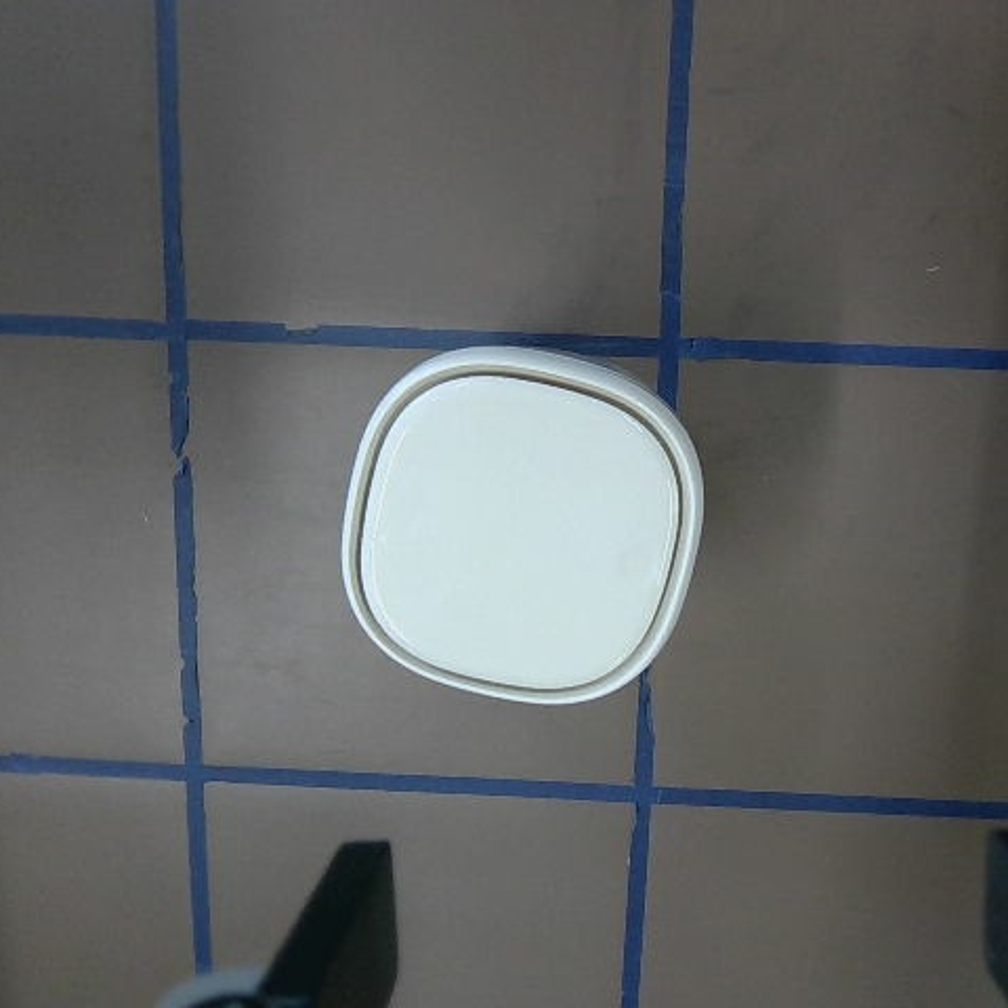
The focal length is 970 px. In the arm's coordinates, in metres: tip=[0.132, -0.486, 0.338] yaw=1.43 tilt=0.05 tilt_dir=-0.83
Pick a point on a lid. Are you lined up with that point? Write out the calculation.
Lid: at (519, 540)
Going straight down, the gripper lands at: (663, 587)
Gap right in the picture ≈ -0.052 m
Gap up in the picture ≈ 0.019 m
Picture right, in the arm's axes = (cos(yaw), sin(yaw)) = (cos(1.43), sin(1.43)) = (0.140, 0.990)
Picture up, in the arm's axes = (-sin(yaw), cos(yaw)) = (-0.990, 0.140)
Move = gap right * picture right + gap up * picture up = -0.052 * (0.140, 0.990) + 0.019 * (-0.990, 0.140) = (-0.026, -0.049) m
Target = tip + move = (0.132, -0.486) + (-0.026, -0.049) = (0.106, -0.535) m
Distance to move = sqrt((-0.026)^2 + (-0.049)^2) = 0.055 m
Lined up (within 0.02 m)? 0.055 >= 0.02, so no
